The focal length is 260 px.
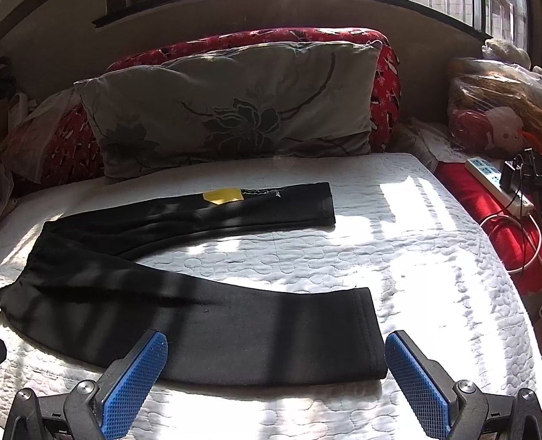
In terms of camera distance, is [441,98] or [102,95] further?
[441,98]

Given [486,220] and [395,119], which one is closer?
[486,220]

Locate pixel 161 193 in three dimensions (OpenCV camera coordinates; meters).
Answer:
(-0.197, -0.052, 0.443)

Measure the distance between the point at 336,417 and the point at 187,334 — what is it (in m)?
0.162

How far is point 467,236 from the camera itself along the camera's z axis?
333mm

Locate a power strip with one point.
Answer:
(500, 185)

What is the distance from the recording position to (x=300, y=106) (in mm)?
478

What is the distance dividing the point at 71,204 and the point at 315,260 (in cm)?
54.2

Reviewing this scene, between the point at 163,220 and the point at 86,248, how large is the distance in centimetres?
13.3

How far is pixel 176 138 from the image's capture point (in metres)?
0.512

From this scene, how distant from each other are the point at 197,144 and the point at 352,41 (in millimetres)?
428

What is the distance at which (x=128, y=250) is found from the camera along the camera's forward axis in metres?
0.308

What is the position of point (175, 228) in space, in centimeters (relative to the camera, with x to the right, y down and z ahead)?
(-12.8, 0.8, 33.3)

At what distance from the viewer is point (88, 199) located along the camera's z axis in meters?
0.472

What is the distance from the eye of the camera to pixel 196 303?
0.253m

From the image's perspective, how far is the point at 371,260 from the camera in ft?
0.988

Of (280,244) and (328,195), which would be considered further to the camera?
(328,195)

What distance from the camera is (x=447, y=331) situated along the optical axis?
0.215 metres
